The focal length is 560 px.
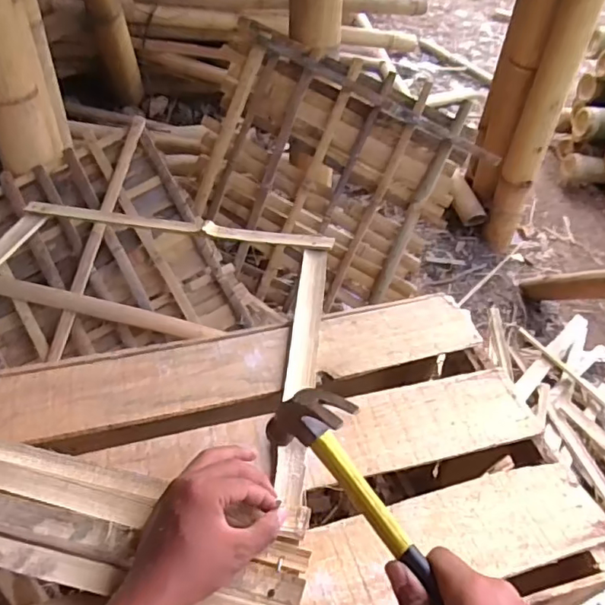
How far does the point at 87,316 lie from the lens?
926mm

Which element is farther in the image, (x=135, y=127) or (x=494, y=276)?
(x=494, y=276)

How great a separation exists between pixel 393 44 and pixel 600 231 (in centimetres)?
80.7

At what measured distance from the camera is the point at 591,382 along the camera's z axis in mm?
1083

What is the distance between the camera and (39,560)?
1.537 feet

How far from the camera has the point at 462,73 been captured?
2.245 metres

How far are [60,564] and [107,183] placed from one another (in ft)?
2.333

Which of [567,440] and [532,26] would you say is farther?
[532,26]

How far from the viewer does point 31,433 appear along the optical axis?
56.4 centimetres

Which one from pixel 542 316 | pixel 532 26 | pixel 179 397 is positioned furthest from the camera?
pixel 542 316

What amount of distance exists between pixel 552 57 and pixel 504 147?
215 millimetres

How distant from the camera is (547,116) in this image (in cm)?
114.3

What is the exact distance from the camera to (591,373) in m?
1.120

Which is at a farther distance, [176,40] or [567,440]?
[176,40]

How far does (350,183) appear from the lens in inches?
43.07

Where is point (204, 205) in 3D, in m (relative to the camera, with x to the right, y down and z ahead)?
(-0.209, -0.206, 1.189)

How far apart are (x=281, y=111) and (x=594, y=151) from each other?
1.102 m

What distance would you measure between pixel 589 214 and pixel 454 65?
1.023m

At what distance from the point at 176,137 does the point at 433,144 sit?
2.224 ft

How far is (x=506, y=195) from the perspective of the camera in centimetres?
129.7

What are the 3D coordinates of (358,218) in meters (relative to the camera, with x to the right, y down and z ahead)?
(0.111, -0.167, 1.111)

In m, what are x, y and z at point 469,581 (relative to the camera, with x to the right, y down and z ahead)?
(0.100, 0.167, 0.334)

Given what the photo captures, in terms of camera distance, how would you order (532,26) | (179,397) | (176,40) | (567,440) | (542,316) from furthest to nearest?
(176,40) > (542,316) > (532,26) > (567,440) > (179,397)
